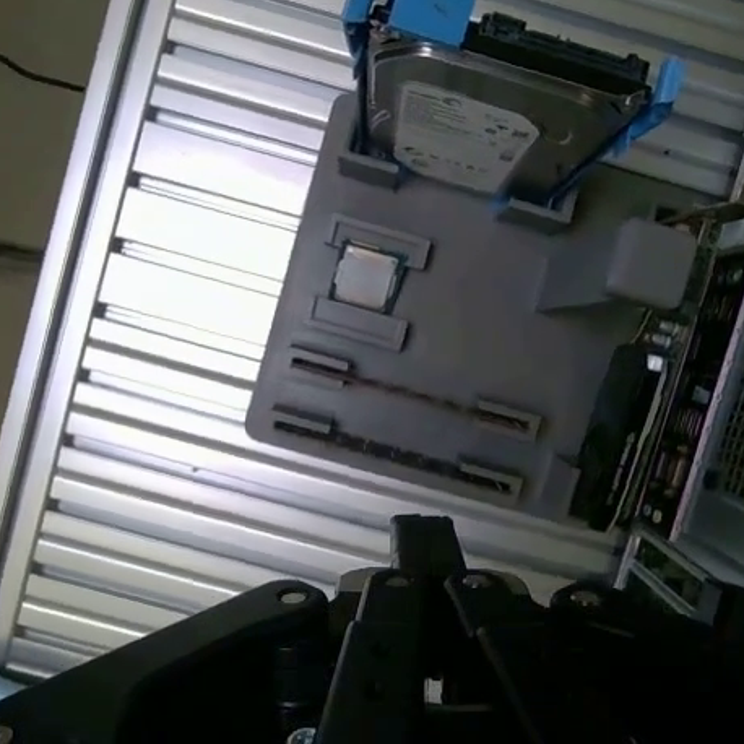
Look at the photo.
**Set the gripper width for the processor chip near [366, 280]: how wide is it? Tell me briefly.**
It measures about 1.4 in.

**Need the farther of the hard drive and the processor chip near [366, 280] from the camera. Tell me briefly.**
The processor chip sits farther back.

**Give an estimate of the distance between the processor chip near [366, 280] and the hard drive near [502, 114]. Tell me briefly.**
I get 5.2 in.

